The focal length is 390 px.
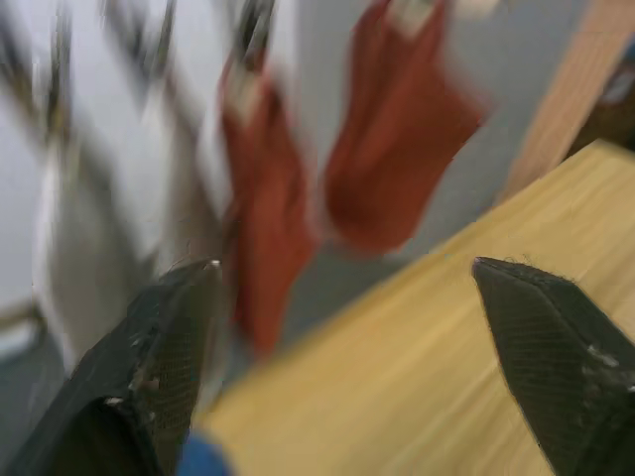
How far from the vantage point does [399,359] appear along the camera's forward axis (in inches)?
10.90

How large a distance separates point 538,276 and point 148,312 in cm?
7.9

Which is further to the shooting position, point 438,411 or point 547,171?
point 547,171

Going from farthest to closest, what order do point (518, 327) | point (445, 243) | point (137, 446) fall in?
point (445, 243) > point (518, 327) > point (137, 446)

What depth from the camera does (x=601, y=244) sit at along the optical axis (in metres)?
0.376

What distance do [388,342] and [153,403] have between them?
24.6 cm

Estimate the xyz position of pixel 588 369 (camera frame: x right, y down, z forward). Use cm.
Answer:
(4.5, 2.2, 6.2)

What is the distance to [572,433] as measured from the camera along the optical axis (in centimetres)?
6.6

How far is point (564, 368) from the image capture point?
0.067m

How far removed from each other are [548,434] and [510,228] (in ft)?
1.190

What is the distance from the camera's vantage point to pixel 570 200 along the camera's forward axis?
0.423m

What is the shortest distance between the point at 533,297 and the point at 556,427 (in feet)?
0.080

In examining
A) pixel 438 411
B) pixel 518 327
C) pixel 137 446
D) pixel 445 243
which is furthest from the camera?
pixel 445 243

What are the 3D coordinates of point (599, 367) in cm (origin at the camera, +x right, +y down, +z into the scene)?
(4.5, 2.1, 5.9)

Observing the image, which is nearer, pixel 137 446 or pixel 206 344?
pixel 137 446

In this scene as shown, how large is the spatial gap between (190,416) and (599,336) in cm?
7.7

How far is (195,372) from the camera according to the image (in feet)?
0.264

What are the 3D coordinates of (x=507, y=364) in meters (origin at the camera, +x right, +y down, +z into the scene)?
(0.045, 0.030, 0.089)

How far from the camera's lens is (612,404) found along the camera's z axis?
0.057 metres

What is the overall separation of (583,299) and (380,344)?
8.83 inches

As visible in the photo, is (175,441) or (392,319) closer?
(175,441)

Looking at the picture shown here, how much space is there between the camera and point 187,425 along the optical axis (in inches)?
3.00

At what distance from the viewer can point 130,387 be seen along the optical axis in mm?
58
